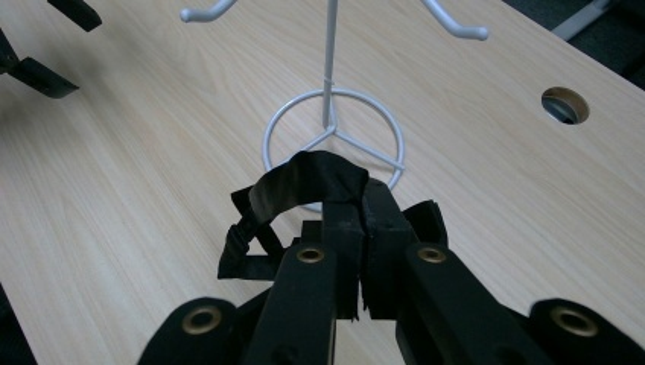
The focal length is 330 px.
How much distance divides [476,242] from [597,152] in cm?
16.7

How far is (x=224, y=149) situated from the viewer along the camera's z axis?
321 millimetres

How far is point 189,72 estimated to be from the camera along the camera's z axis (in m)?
0.360

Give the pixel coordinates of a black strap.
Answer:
[305, 186]

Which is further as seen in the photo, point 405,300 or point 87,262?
point 87,262

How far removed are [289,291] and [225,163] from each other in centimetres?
26.9

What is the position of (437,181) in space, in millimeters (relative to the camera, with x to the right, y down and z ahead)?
(109, -2, 310)

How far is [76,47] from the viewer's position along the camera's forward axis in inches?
14.67

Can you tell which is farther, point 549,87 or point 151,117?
point 549,87

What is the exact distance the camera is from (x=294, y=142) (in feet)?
1.066

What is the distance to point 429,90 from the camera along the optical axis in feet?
1.166

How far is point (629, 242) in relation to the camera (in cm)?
28.9

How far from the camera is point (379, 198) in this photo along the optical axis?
97mm

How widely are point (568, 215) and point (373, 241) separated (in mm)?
306

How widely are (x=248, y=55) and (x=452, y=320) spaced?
37.3cm

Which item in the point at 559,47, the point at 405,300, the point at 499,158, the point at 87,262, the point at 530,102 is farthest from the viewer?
the point at 559,47

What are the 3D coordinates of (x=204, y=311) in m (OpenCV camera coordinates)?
(-0.021, 0.023, 0.060)

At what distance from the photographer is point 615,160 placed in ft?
1.059
